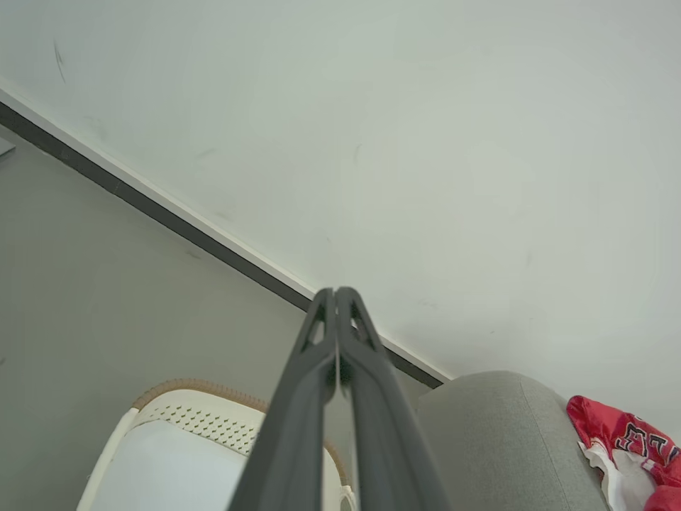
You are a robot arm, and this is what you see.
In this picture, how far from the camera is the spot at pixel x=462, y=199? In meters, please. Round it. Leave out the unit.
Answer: 0.66
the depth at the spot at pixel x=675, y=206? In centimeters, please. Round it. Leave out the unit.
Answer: 66
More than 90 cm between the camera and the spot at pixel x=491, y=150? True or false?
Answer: False.
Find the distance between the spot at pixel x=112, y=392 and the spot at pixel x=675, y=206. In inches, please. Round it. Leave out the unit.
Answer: 40
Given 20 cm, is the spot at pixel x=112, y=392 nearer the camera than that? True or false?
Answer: False.
